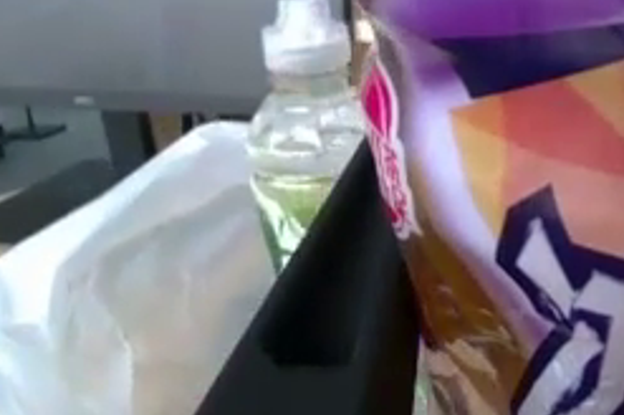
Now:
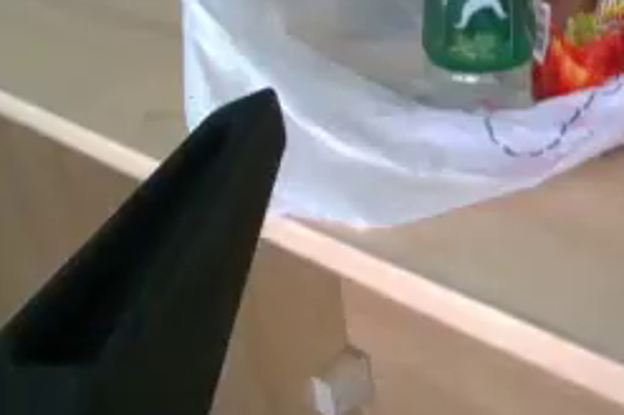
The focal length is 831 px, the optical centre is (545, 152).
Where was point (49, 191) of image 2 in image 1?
out of view
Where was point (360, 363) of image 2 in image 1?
out of view
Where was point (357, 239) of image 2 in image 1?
out of view
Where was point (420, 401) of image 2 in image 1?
out of view
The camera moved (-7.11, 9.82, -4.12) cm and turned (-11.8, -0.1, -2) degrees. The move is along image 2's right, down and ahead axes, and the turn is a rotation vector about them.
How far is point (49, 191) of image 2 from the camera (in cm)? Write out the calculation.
Same point in image 1: out of view, so can't triangulate
Depth ≈ 88.4 cm
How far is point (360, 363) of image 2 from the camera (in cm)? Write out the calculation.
Same point in image 1: out of view, so can't triangulate
Depth ≈ 143.7 cm
